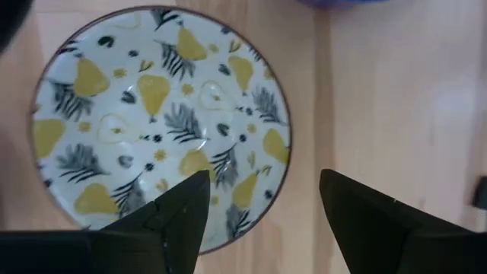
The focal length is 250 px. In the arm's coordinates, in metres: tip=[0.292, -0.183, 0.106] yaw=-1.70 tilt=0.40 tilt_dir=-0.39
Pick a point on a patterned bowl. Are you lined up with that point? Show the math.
Patterned bowl: at (160, 122)
Where the gripper would land: (258, 175)
Gap right in the picture: about -0.061 m
Gap up in the picture: about 0.031 m
Picture right, in the arm's axes = (cos(yaw), sin(yaw)) = (cos(-1.70), sin(-1.70)) = (-0.129, -0.992)
Picture up, in the arm's axes = (-sin(yaw), cos(yaw)) = (0.992, -0.129)
Move = gap right * picture right + gap up * picture up = -0.061 * (-0.129, -0.992) + 0.031 * (0.992, -0.129) = (0.039, 0.057) m
Target = tip + move = (0.292, -0.183) + (0.039, 0.057) = (0.331, -0.126) m
Length of the move = sqrt(0.039^2 + 0.057^2) = 0.069 m
Lined up (within 0.02 m)? 0.069 >= 0.02, so no
